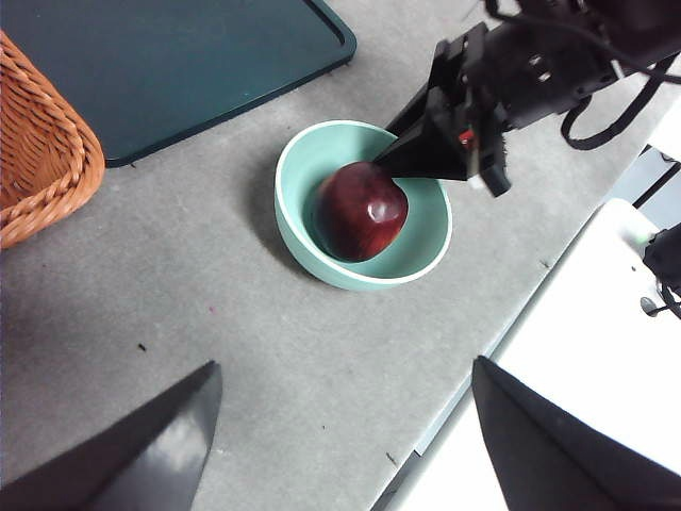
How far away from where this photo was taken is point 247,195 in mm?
338

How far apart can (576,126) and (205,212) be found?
413 mm

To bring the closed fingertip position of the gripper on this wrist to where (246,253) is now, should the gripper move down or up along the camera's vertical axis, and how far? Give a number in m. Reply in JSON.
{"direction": "up", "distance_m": 0.031}

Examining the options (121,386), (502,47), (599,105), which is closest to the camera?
(121,386)

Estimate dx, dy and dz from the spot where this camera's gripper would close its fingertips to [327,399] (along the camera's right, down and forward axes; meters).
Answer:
(-0.014, 0.058, 0.172)

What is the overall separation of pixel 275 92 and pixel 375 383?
23.6cm

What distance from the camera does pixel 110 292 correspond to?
10.88 inches

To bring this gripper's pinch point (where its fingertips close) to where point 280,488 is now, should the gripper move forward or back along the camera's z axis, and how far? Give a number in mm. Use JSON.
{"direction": "forward", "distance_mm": 142}

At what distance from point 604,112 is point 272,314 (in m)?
0.47

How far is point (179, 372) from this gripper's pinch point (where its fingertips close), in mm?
180

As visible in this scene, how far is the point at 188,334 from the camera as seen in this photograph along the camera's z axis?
0.926 feet

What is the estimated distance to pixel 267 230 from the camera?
332 mm

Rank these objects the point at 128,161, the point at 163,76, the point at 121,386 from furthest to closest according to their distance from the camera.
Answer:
the point at 163,76, the point at 128,161, the point at 121,386

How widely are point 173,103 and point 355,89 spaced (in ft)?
0.52

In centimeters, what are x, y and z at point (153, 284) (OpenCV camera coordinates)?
(-11.5, 1.7, 28.7)

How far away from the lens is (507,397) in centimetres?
9.8

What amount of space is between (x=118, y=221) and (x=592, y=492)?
0.955ft

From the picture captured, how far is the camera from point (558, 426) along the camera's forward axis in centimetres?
8.6

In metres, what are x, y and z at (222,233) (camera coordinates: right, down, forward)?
(-0.083, -0.015, 0.318)

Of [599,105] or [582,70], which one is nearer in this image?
[582,70]

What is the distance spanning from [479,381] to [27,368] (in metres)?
0.24

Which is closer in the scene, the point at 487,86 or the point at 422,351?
the point at 487,86

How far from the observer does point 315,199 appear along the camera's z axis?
0.33 m

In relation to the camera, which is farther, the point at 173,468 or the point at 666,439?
the point at 666,439

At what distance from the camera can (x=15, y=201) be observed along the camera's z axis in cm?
27.0

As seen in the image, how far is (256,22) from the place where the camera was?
0.41m

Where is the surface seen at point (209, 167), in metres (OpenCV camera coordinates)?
(-0.097, -0.062, 0.337)
